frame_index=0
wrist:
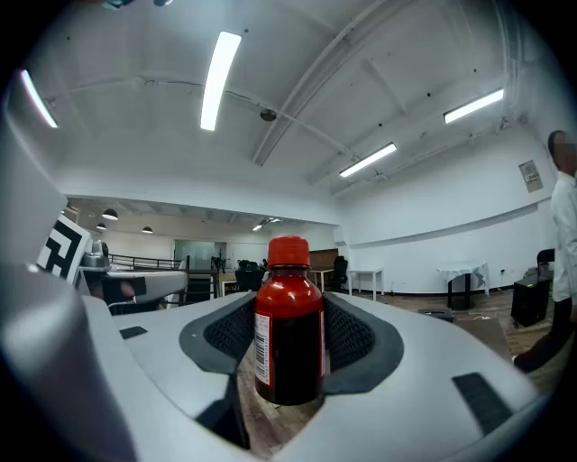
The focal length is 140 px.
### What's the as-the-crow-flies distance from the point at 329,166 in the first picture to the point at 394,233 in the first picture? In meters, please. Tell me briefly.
Just about 2.62 metres.

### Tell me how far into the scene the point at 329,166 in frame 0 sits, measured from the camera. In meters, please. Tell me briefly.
Depth: 3.61 metres.

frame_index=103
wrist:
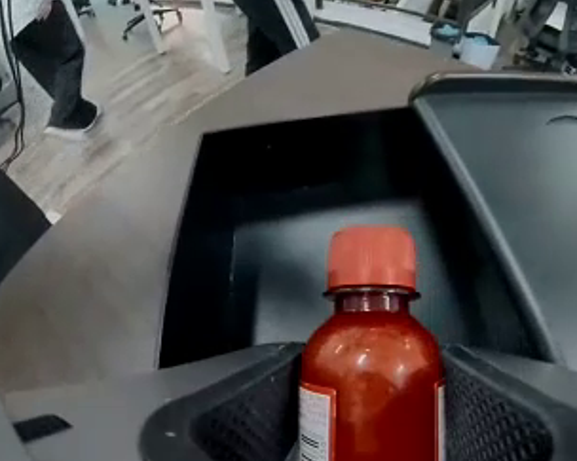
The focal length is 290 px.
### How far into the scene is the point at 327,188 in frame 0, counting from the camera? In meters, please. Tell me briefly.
Depth: 4.72 metres.

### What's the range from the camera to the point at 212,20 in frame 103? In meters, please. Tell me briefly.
About 1.72 metres from the camera.

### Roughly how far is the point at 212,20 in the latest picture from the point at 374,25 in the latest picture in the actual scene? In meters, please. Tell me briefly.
Around 1.34 metres.

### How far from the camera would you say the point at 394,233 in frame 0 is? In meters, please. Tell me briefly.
The point at 394,233 in frame 0 sits about 3.25 metres away.

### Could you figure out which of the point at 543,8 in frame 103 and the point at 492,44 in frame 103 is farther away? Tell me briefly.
Looks like the point at 492,44 in frame 103.

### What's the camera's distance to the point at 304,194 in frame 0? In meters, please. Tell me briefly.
About 4.07 metres.

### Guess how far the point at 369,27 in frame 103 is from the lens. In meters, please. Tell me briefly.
2.03 metres.

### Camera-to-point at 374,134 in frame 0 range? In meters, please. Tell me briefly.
Looks like 2.41 metres.

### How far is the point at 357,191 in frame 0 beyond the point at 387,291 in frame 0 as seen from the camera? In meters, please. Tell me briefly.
Around 0.93 metres deeper.

